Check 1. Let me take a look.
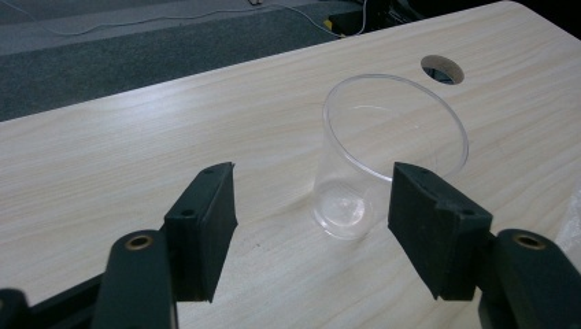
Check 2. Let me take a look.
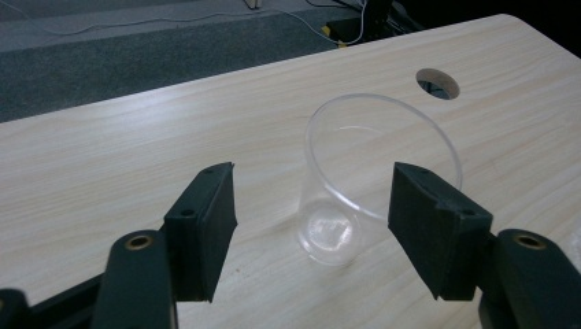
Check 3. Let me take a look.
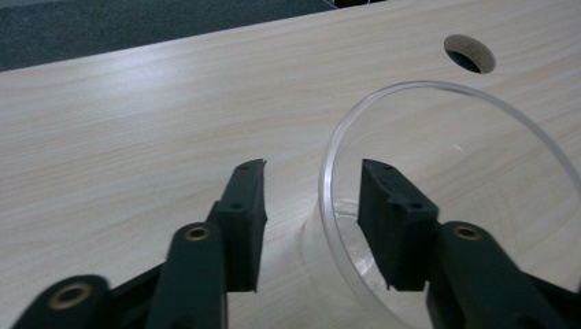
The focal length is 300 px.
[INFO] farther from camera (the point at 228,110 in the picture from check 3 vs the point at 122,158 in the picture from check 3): The point at 228,110 in the picture from check 3
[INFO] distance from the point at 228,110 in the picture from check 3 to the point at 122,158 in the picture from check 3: 6.7 centimeters
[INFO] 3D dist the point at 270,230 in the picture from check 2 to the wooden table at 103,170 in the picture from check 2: 12.5 centimeters
